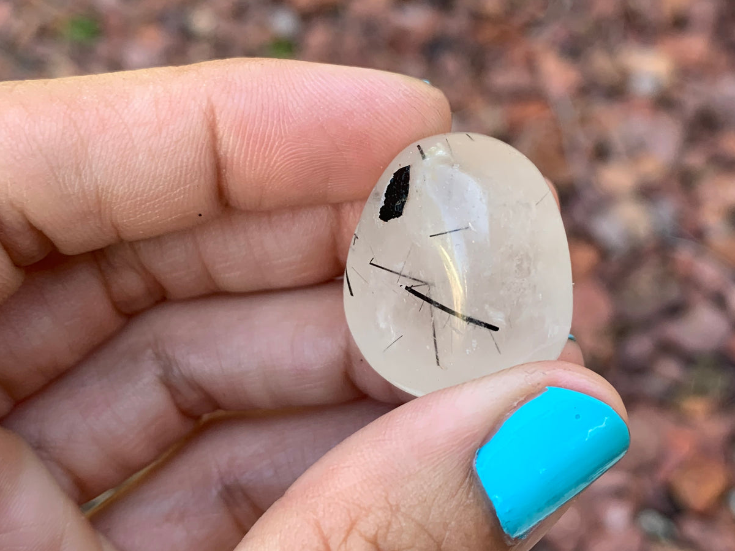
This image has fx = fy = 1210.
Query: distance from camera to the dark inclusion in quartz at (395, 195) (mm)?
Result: 138
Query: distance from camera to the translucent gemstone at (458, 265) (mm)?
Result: 134
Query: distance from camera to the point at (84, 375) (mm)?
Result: 160
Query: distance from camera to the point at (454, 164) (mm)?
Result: 138
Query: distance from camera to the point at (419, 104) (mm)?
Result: 152
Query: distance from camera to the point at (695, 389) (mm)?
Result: 189
